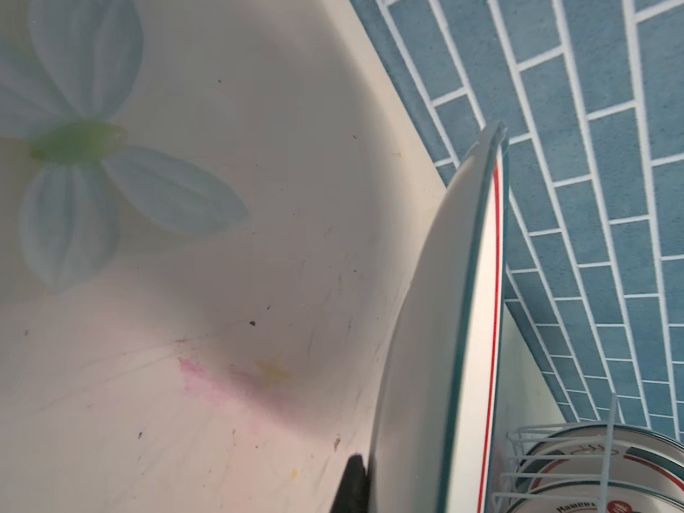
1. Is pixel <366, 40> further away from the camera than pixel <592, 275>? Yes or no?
no
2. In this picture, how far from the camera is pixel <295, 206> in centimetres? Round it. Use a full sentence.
The image puts pixel <295, 206> at a depth of 22cm.
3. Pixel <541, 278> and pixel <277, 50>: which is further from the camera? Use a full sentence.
Of pixel <541, 278> and pixel <277, 50>, the more distant from the viewpoint is pixel <541, 278>.
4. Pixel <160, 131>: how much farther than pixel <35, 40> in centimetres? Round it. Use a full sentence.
The extra depth of pixel <160, 131> over pixel <35, 40> is 3cm.
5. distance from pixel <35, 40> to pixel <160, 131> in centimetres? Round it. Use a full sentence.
Going straight from pixel <35, 40> to pixel <160, 131> covers 5cm.
